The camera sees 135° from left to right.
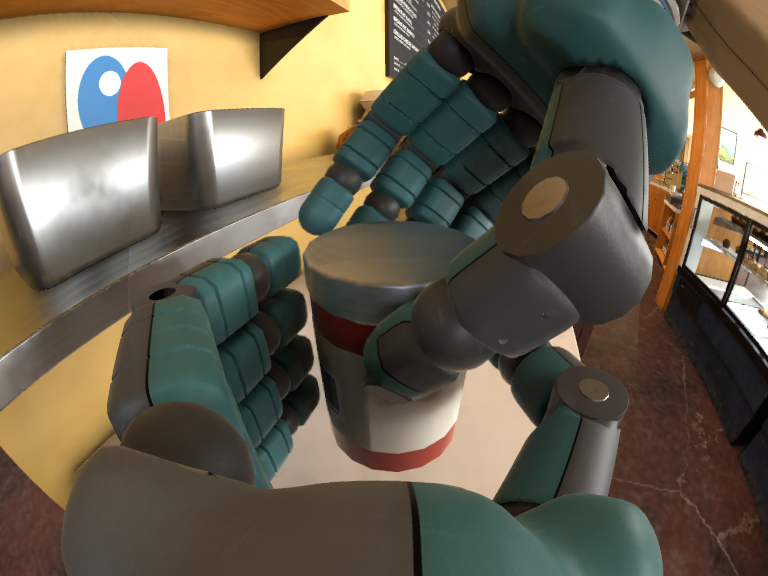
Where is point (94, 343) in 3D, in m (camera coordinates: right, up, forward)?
(-0.398, -0.076, 0.318)

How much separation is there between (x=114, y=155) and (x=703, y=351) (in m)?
2.845

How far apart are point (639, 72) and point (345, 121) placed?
0.954 meters

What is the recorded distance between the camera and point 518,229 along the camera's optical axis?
0.222ft

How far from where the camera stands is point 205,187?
27.4cm

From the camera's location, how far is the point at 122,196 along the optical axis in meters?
0.185

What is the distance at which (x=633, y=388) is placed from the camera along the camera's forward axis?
1.519 meters

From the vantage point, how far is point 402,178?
18.1 centimetres

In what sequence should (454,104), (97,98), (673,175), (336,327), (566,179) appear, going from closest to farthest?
(566,179)
(336,327)
(454,104)
(97,98)
(673,175)

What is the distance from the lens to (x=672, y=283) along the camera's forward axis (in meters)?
2.120

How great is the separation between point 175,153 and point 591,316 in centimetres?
35.1

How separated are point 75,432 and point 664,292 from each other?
3627 millimetres

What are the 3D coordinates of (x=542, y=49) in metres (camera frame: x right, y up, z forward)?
(0.054, 0.081, 0.080)

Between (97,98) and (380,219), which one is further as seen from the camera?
(97,98)

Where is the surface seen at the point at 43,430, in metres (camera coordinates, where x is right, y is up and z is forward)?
(-0.446, -0.187, 0.226)

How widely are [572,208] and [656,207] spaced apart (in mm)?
6365

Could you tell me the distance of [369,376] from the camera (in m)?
0.100

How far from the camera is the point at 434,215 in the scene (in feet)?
0.626

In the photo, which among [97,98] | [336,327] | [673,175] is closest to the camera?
[336,327]

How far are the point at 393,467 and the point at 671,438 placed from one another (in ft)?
6.463

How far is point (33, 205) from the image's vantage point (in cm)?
11.5

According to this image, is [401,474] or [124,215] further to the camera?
[401,474]
